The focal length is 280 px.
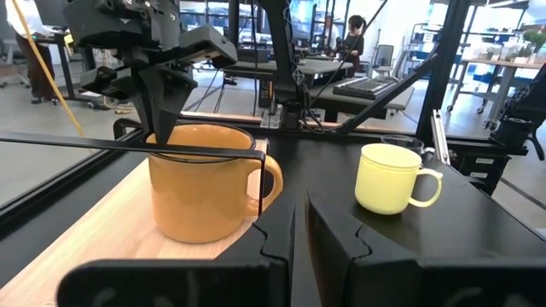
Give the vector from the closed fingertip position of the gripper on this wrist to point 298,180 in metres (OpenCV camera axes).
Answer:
(0.033, 0.026, 0.411)

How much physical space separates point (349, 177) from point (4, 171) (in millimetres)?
2795

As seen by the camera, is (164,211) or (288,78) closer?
(164,211)

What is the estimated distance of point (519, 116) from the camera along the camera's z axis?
71.5 cm

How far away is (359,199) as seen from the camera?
1.450ft

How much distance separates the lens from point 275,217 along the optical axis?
3.13 inches

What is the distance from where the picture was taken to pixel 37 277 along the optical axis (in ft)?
0.77

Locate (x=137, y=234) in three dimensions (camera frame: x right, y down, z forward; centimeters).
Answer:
(-14.6, 8.4, 29.1)

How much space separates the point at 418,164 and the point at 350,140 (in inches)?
14.34

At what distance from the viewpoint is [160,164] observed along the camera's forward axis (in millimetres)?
244

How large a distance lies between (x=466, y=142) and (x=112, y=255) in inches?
33.55

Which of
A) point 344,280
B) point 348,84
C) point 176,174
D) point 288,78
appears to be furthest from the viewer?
point 348,84

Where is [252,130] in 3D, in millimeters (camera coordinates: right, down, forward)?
(-64, -69, 755)

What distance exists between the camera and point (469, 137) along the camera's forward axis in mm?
794

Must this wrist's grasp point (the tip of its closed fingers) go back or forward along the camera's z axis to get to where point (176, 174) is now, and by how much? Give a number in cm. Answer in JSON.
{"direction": "forward", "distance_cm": 13.2}

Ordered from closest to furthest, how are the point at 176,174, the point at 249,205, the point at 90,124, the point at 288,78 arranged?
the point at 176,174 → the point at 249,205 → the point at 288,78 → the point at 90,124

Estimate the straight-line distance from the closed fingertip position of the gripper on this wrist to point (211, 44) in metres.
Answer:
0.21

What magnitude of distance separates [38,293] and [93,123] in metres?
3.56

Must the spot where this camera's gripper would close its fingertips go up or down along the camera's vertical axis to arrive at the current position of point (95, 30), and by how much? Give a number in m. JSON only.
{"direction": "up", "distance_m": 0.129}

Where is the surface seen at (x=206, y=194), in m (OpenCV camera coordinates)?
(-0.064, 0.036, 0.258)

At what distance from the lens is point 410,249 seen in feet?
1.19

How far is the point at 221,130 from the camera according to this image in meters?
0.32

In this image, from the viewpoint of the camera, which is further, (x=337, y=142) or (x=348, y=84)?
(x=348, y=84)

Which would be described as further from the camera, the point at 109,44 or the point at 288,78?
the point at 288,78

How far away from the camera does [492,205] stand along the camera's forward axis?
0.48 meters

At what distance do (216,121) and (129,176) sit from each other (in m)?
0.41

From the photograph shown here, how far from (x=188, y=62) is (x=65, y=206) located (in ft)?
0.98
